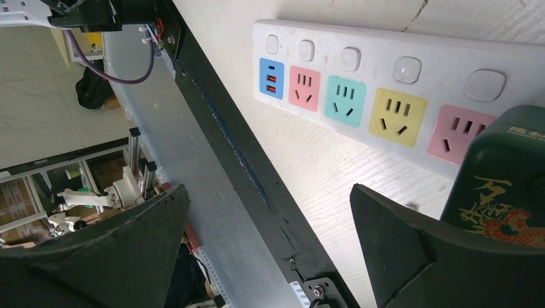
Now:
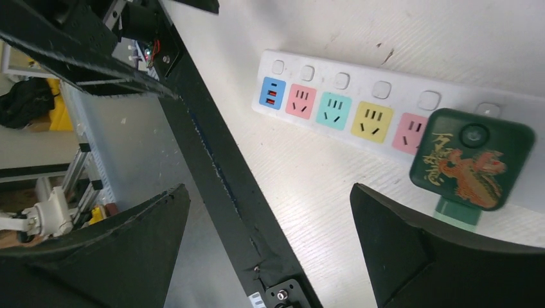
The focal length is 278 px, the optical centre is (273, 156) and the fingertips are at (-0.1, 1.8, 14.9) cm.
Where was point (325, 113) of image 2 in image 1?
[335, 105]
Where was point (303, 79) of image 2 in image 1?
[302, 60]
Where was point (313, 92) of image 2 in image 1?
[317, 76]
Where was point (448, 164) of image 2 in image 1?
[503, 229]
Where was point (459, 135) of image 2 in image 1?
[525, 186]
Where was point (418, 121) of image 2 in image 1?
[466, 118]
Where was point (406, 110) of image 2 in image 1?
[446, 100]
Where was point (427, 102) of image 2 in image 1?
[481, 90]
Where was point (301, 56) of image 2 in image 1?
[296, 26]
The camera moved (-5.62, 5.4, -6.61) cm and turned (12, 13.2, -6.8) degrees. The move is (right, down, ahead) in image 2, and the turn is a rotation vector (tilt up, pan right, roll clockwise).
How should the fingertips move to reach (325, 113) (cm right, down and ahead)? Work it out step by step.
Match in image 1: (335, 105)
Lens distortion: small
Corrected for the turn = (335, 105) rotated by (-12, -13.2, 6.8) degrees = (271, 168)
Shift in y = 168 − 113 = 55 px
Pixels from centre = 168 − 156 = 12 px
Depth = (focal length × move down − pixels from centre × move ahead) / shift = (278 × 5.4 − 12 × (-6.61)) / 55 = (1501.2 − (-79.32)) / 55 = 1580.52 / 55 = 28.7 cm
Right of the camera = (x − centre x) × depth / focal length = (325 − 273) × 28.7 / 278 = 5.4 cm
Down from the camera = (y − centre y) × depth / focal length = (113 − 156) × 28.7 / 278 = -4.4 cm
From the fingertips = (right, down, depth) − fingertips = (5.4, -4.4, 28.7) − (-0.1, 1.8, 14.9) = (5.5, -6.2, 13.8) cm
Would closing now pinch that exact spot? no
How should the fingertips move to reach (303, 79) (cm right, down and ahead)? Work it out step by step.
Match in image 1: (302, 60)
Lens distortion: small
Corrected for the turn = (302, 60) rotated by (-12, -13.2, 6.8) degrees = (245, 122)
Shift in x = 245 − 303 = -58 px
Pixels from centre = 245 − 273 = -28 px
Depth = (focal length × move right − pixels from centre × move ahead) / shift = (278 × (-5.62) − (-28) × (-6.61)) / (-58) = (-1562.36 − 185.08) / (-58) = -1747.44 / (-58) = 30.1 cm
Right of the camera = (x − centre x) × depth / focal length = (303 − 273) × 30.1 / 278 = 3.2 cm
Down from the camera = (y − centre y) × depth / focal length = (79 − 156) × 30.1 / 278 = -8.3 cm
From the fingertips = (right, down, depth) − fingertips = (3.2, -8.3, 30.1) − (-0.1, 1.8, 14.9) = (3.3, -10.1, 15.2) cm
Would closing now pinch that exact spot? no
